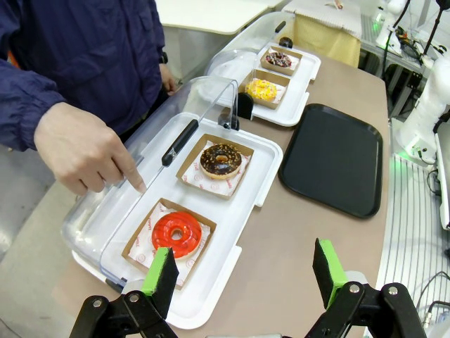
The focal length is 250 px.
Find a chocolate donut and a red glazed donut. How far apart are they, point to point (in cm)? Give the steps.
Chocolate donut: at (221, 160), depth: about 57.4 cm
Red glazed donut: at (180, 222), depth: about 47.3 cm
Difference in the image plane: about 14.4 cm
Depth difference = 57.4 - 47.3 = 10.1 cm
Straight-line distance = sqrt(difference in the image plane^2 + depth difference^2) = sqrt(14.4^2 + 10.1^2) = 17.6 cm
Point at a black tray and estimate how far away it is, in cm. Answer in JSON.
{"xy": [332, 165], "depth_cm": 61.4}
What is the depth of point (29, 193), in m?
1.50
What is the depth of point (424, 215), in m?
0.66
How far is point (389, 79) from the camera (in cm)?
150.8
